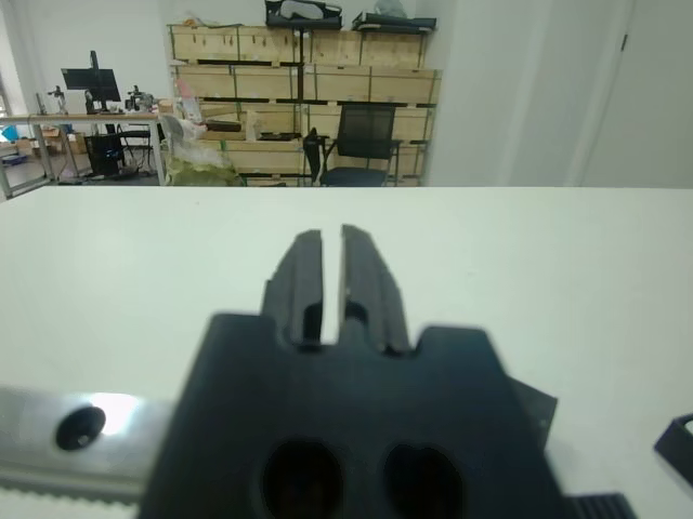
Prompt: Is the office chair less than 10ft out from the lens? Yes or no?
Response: yes

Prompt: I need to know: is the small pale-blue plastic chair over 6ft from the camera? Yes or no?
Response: not in the image

